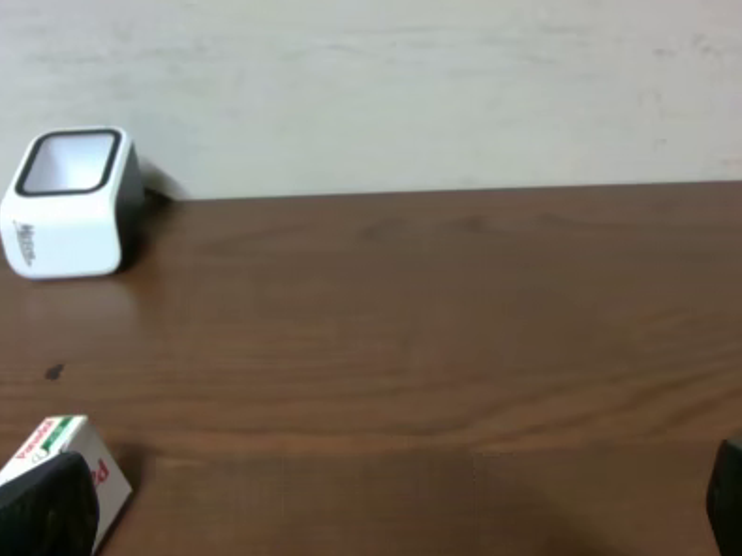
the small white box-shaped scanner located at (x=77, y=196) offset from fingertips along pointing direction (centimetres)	37.4
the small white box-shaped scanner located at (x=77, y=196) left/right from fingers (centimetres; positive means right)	-24.2
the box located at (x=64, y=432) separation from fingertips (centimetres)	22.3
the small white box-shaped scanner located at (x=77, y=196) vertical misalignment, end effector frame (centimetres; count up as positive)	-6.3
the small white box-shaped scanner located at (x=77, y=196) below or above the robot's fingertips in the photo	above
